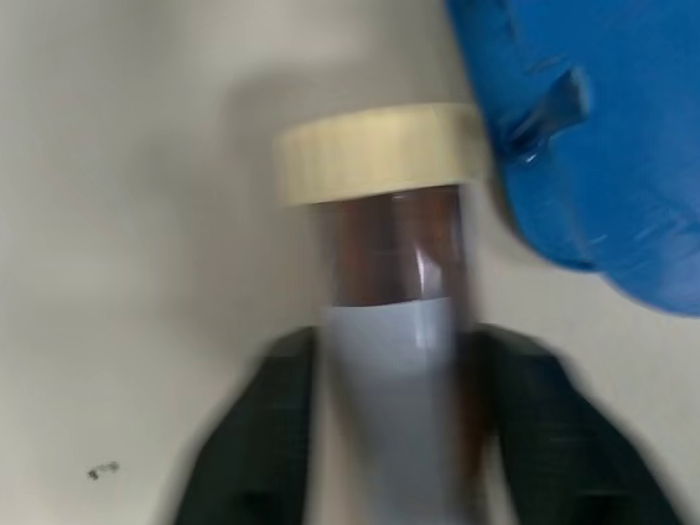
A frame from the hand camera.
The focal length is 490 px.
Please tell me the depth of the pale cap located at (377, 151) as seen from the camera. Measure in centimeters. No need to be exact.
About 8 cm.
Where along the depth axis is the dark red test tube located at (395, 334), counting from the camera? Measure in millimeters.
About 84 mm.
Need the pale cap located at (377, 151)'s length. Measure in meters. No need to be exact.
About 0.04 m.
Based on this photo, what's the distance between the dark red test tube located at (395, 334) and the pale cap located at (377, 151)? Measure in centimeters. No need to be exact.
About 3 cm.
